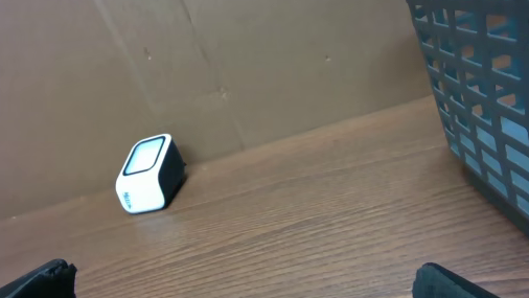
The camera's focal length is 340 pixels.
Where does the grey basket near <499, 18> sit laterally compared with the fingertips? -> 14.2 cm to the right.
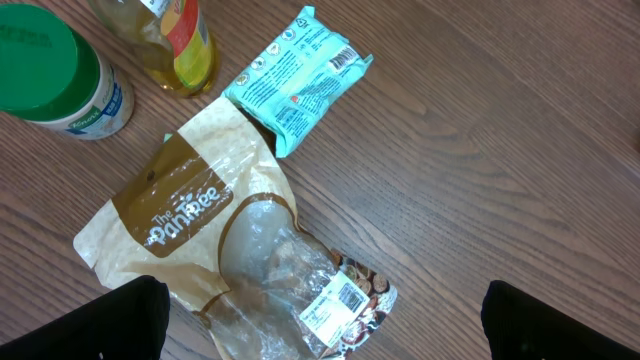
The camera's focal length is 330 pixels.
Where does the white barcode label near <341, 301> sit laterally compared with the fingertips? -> 1.7 cm to the right.
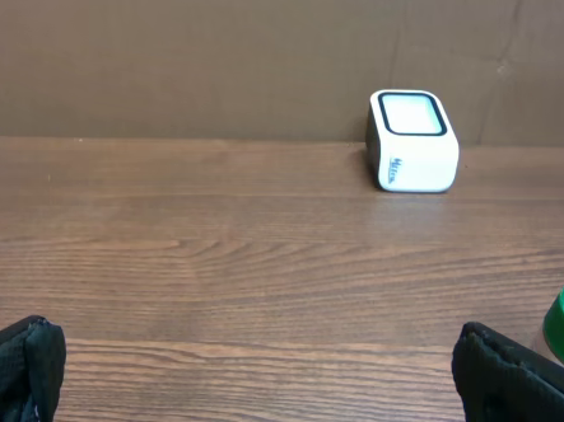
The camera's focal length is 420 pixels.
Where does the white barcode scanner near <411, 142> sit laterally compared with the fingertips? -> 18.1 cm to the right.
